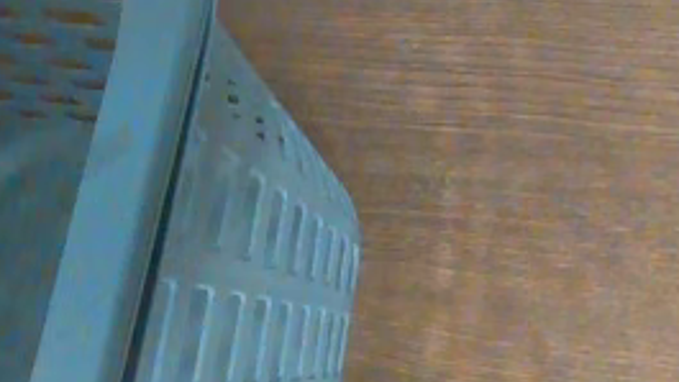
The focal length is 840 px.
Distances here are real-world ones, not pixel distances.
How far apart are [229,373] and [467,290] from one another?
19.2 cm

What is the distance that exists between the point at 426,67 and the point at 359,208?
0.084 m

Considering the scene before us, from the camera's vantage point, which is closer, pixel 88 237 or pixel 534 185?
pixel 88 237

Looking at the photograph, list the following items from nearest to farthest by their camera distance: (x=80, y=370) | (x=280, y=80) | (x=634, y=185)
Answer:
1. (x=80, y=370)
2. (x=634, y=185)
3. (x=280, y=80)

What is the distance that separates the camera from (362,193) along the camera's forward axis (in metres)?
0.442

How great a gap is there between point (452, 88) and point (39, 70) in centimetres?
19.9

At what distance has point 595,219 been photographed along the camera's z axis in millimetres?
398

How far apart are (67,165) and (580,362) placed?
292mm

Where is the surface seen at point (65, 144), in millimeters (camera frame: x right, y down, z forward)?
(-147, -26, 477)

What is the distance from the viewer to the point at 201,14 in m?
0.161

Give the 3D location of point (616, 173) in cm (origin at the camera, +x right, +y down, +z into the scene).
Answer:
(13.8, -0.9, 40.0)

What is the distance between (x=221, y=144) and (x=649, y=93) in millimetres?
263

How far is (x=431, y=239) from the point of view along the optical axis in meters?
0.424

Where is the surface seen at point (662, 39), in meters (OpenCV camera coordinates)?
(0.165, -0.077, 0.406)

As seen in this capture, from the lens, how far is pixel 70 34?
34.8 cm

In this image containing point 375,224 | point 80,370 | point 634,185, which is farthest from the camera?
point 375,224

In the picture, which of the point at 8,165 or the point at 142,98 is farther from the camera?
the point at 8,165

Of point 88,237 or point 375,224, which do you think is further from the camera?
point 375,224

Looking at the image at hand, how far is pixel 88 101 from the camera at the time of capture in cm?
43.3

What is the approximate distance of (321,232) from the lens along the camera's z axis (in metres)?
0.336

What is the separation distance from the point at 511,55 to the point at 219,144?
252 millimetres

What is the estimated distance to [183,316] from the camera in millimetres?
207

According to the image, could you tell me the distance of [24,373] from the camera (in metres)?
0.457
